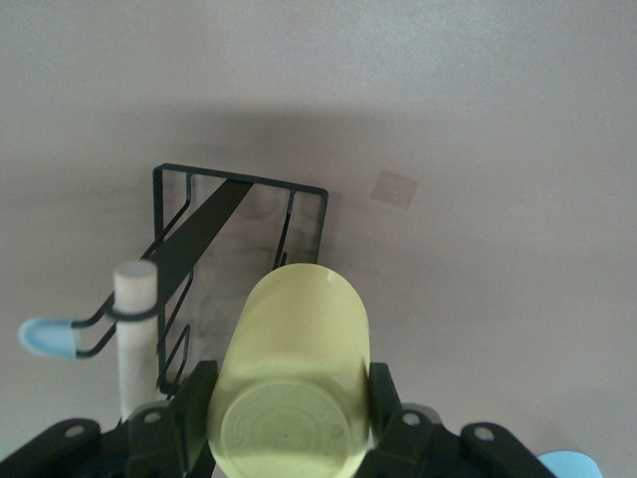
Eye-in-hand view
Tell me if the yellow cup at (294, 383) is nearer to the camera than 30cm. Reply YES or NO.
YES
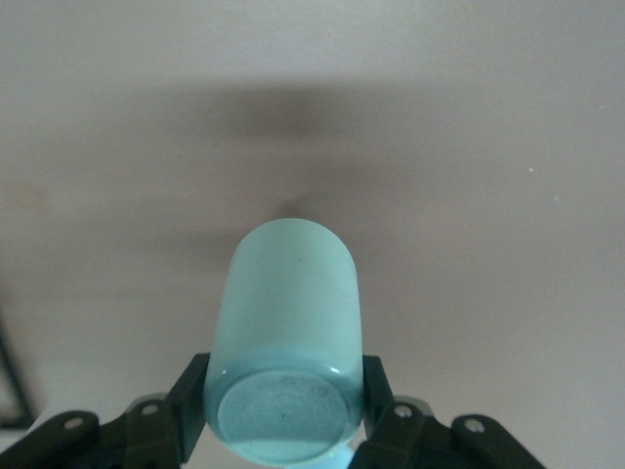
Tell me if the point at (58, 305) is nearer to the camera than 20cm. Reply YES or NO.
NO
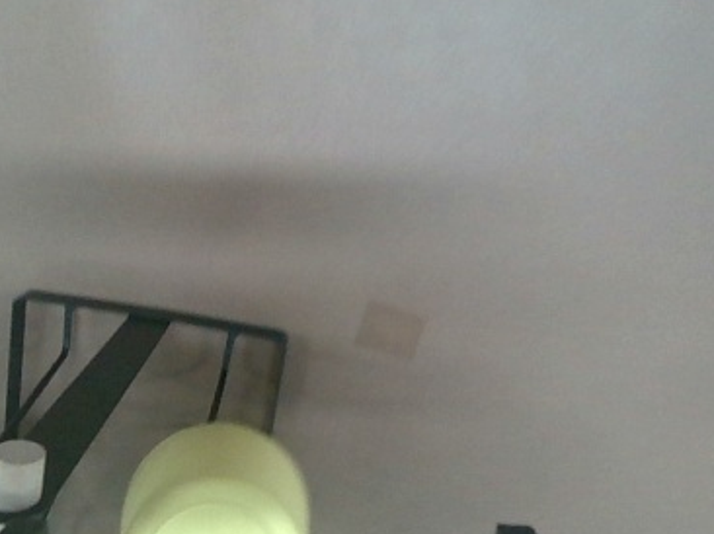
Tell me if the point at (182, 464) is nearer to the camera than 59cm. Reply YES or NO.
YES
